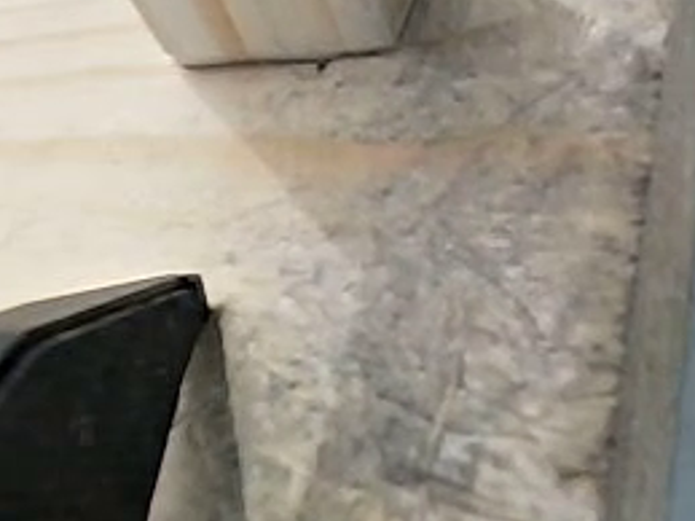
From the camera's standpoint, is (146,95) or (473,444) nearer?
(473,444)

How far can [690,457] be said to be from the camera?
0.315 ft

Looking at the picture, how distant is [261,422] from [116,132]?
53 mm

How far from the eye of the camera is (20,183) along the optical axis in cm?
12.8

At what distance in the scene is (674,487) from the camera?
95 millimetres

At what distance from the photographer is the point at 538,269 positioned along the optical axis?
8.3 centimetres

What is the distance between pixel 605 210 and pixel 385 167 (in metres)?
0.028

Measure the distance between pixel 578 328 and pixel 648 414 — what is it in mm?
14

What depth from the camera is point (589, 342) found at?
7.8 centimetres

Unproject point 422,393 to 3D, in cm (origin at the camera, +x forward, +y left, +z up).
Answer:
(8.4, -0.8, -1.4)

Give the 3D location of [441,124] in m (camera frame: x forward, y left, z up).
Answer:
(0.097, -0.011, 0.016)

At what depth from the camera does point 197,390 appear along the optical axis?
10.0 centimetres

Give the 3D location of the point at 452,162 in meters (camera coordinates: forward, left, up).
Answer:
(0.094, -0.012, 0.011)

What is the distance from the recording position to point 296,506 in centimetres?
8.6

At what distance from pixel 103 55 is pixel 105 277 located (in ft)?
0.125

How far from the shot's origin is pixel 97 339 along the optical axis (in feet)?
0.268

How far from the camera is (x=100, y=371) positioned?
0.082 m

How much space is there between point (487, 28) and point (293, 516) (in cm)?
6.2

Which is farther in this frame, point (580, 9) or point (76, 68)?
point (76, 68)

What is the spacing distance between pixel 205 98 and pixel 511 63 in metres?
0.045
